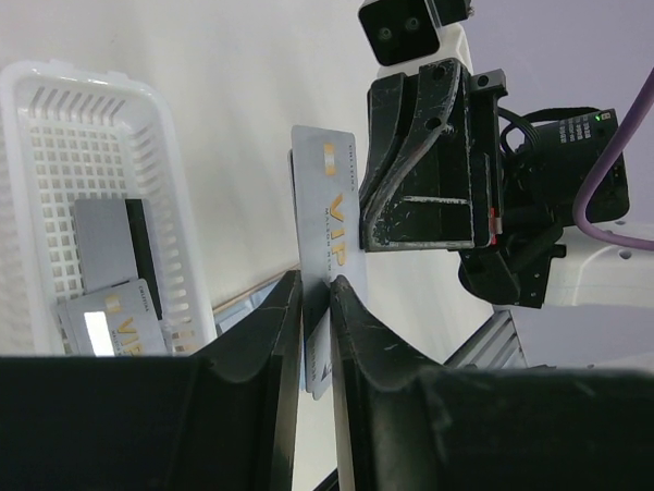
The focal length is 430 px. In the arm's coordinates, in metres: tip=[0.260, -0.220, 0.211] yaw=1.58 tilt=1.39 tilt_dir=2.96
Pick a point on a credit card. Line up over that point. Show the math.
Credit card: pixel (323, 154)
Going straight down, the gripper lands at: (314, 285)
Offset right in the image ≈ -0.013 m, ignoring height (the point only appears right of the landing spot because of the viewpoint)
Offset up in the image ≈ 0.040 m
Image right, in the arm's axes = (cos(yaw), sin(yaw)) = (cos(1.58), sin(1.58)) = (-0.009, 1.000)
Image up, in the arm's axes = (-sin(yaw), cos(yaw)) = (-1.000, -0.009)
Move = offset right · image right + offset up · image up = -0.013 · (-0.009, 1.000) + 0.040 · (-1.000, -0.009) = (-0.040, -0.013) m
Goal = tip + move = (0.260, -0.220) + (-0.040, -0.013) = (0.220, -0.233) m
Length of the move = √((-0.040)² + (-0.013)²) = 0.042 m
Already lined up (within 0.02 m)? 0.042 ≥ 0.02, so no
